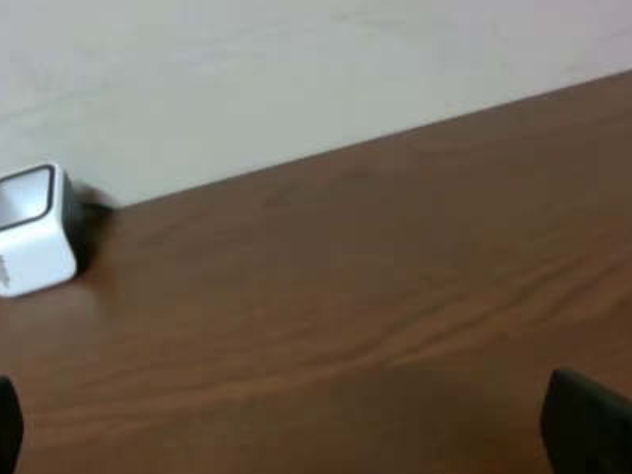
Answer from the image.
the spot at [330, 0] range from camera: 0.52 m
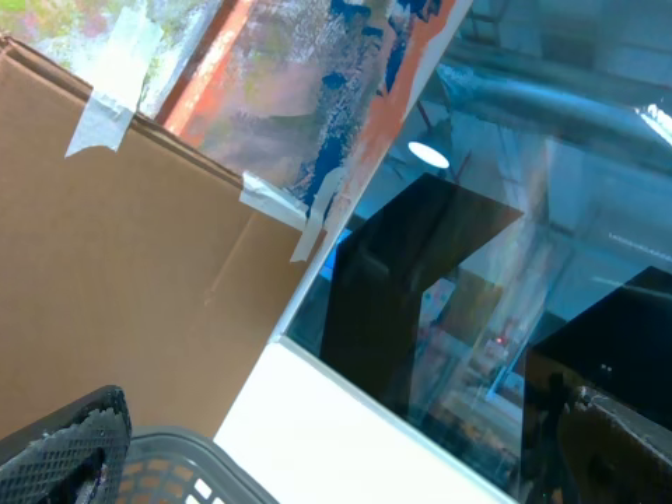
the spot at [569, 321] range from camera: 0.73 m
